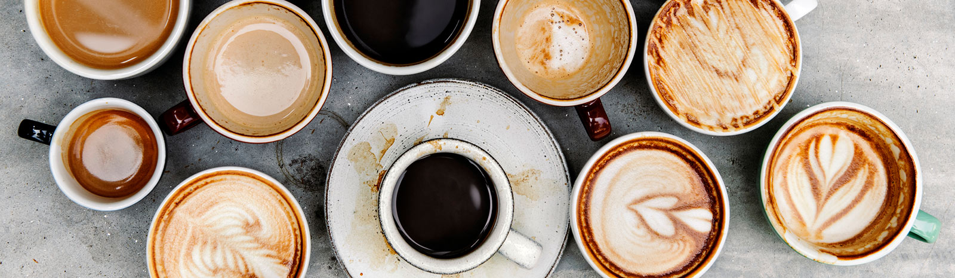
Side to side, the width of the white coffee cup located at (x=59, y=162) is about six centimetres.
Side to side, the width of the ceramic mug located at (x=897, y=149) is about ten centimetres.
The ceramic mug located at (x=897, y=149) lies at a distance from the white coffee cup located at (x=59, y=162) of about fifty-one centimetres.
